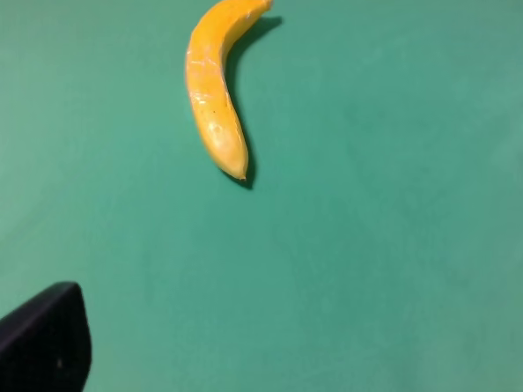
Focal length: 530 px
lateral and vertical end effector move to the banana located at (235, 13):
4.3 cm to the left and 3.2 cm up
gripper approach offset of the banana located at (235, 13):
35.7 cm
